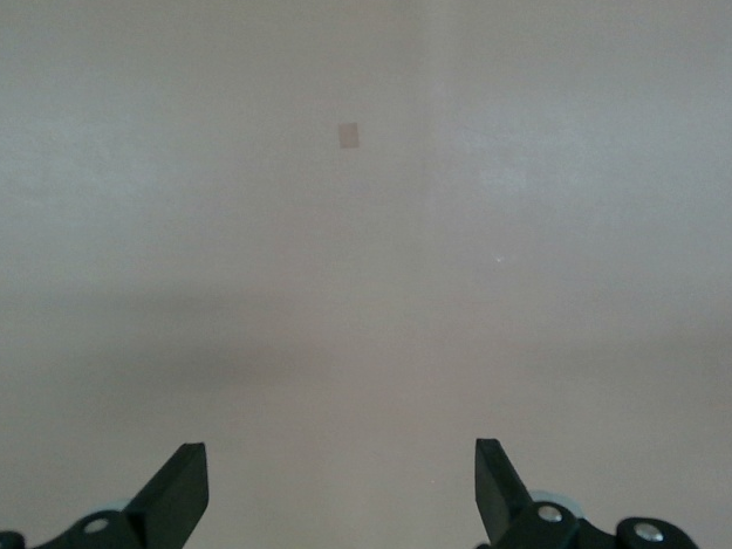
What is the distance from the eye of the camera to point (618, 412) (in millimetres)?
612

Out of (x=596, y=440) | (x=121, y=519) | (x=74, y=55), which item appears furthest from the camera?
(x=596, y=440)

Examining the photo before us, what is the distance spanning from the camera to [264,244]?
57.2 centimetres

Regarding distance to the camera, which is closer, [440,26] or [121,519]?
[121,519]

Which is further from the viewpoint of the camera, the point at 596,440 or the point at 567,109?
the point at 596,440

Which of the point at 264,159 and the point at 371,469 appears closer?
the point at 264,159

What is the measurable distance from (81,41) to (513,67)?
513 mm

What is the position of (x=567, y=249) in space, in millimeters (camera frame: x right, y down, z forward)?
(260, -32, 580)

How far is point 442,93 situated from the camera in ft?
1.807

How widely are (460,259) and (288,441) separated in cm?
33.4

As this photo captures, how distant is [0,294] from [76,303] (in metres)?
0.093

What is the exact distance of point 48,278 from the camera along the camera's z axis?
22.50 inches

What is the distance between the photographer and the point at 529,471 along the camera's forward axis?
622 mm

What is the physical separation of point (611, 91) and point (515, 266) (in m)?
0.244

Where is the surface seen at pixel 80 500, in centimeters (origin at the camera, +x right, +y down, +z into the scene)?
(-38.7, 30.7, 61.3)

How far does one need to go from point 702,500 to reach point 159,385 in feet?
2.528

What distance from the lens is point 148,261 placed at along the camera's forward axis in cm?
57.2

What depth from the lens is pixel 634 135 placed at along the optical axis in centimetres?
56.2

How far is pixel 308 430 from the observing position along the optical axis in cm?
60.8

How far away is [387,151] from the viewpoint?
55.9cm

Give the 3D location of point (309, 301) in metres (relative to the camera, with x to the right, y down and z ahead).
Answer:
(-0.072, 0.035, 0.584)

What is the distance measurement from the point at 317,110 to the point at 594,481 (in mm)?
624

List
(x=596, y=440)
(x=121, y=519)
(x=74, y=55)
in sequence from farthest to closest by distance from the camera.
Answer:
(x=596, y=440)
(x=74, y=55)
(x=121, y=519)
